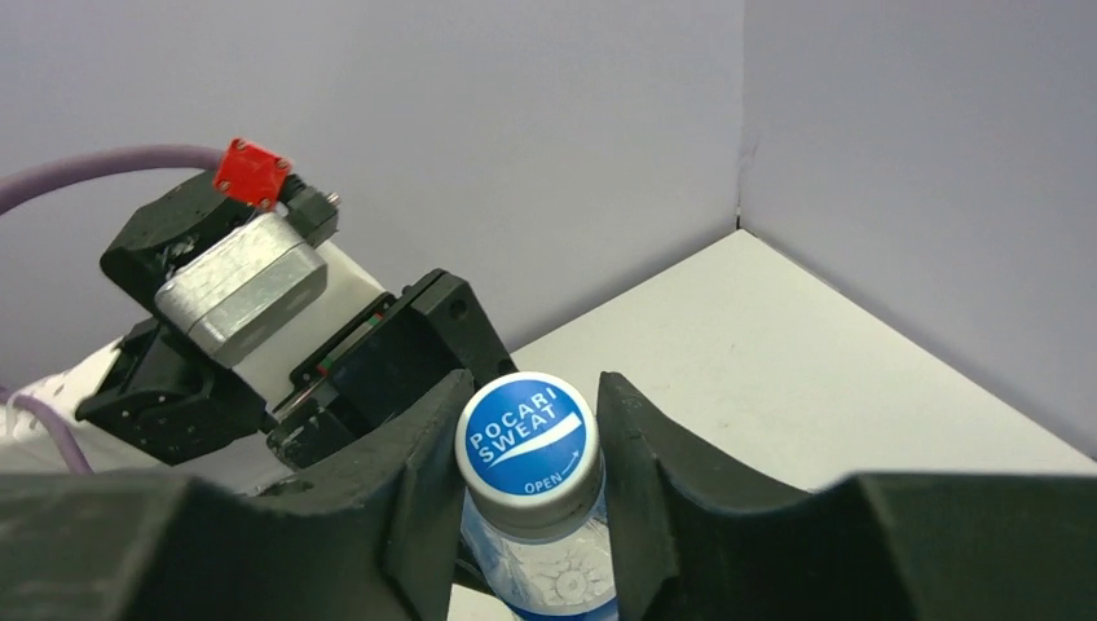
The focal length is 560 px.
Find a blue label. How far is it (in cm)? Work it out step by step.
Position in the image: (527, 427)
Edges: (483, 479), (567, 396)
Size in pixels = sqrt((567 - 483)**2 + (479 - 396)**2) = 118 px
True size ~ 2.3 cm
Depth = focal length * true size / size in pixels = 560 * 2.3 / 118 = 10.9 cm
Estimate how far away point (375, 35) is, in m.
0.555
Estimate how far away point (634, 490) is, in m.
0.072
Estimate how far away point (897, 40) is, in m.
0.586
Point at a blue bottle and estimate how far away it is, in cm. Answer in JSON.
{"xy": [534, 531], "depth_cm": 11.3}
